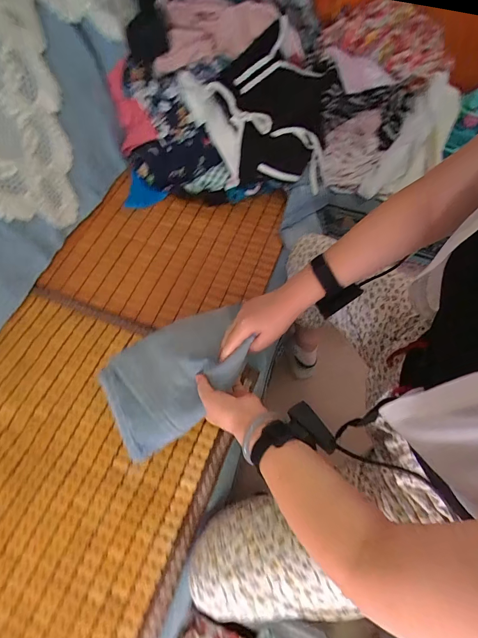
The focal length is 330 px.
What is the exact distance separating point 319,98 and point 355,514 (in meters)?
0.979

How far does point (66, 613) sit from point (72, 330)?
1.499ft

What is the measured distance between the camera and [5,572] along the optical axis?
48.9 centimetres

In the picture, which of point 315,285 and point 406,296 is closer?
point 315,285

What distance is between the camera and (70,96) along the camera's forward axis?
0.800 m

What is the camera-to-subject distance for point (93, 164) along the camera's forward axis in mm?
828

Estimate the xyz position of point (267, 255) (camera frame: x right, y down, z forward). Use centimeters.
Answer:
(6.7, -14.9, 77.6)

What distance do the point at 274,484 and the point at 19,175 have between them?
717mm

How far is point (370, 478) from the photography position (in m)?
0.459

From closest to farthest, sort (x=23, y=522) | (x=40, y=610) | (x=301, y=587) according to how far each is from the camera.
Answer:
(x=301, y=587) < (x=40, y=610) < (x=23, y=522)

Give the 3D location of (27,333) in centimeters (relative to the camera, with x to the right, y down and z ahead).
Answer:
(-43.5, 3.0, 67.9)

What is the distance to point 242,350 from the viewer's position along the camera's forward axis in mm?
511

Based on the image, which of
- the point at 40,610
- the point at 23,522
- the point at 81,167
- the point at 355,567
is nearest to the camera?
the point at 355,567

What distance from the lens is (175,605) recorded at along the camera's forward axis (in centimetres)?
48.1

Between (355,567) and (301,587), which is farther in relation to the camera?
(301,587)

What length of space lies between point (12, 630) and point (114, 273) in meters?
0.624

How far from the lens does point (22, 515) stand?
20.60 inches

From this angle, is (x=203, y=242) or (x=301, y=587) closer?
(x=301, y=587)

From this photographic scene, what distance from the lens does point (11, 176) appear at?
64.5 centimetres

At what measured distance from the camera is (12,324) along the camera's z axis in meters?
0.691

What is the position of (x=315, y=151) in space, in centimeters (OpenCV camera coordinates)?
(19.5, -42.5, 83.8)

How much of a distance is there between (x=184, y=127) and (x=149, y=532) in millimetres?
875

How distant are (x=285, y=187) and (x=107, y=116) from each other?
51.1 cm
